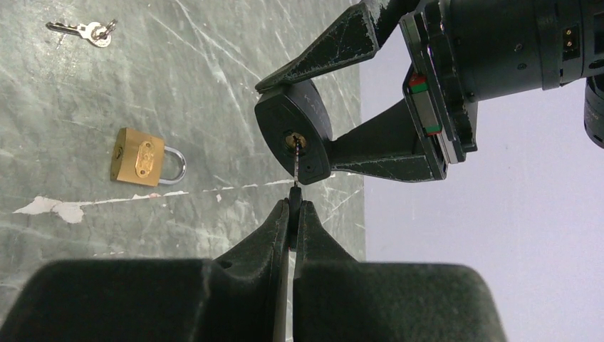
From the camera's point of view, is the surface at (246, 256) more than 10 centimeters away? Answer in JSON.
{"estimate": false}

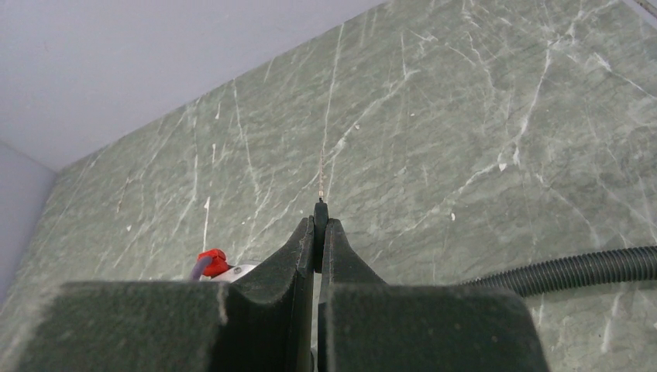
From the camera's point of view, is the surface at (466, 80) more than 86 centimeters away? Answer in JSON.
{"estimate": false}

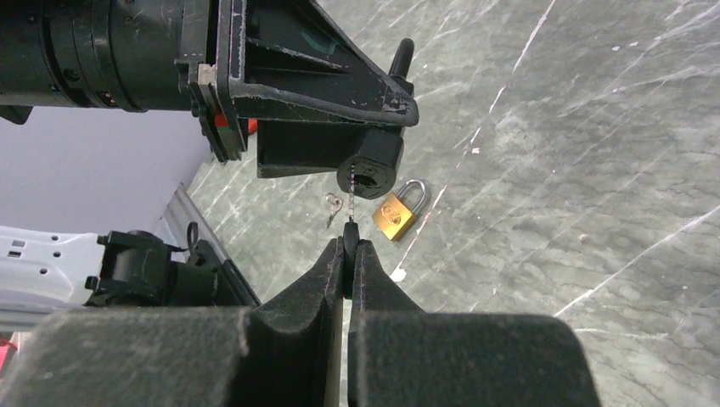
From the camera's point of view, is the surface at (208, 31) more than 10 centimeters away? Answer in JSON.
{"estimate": true}

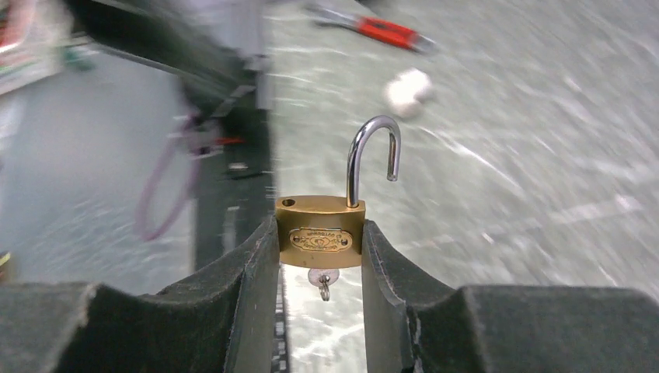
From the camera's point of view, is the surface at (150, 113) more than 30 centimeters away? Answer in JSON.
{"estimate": true}

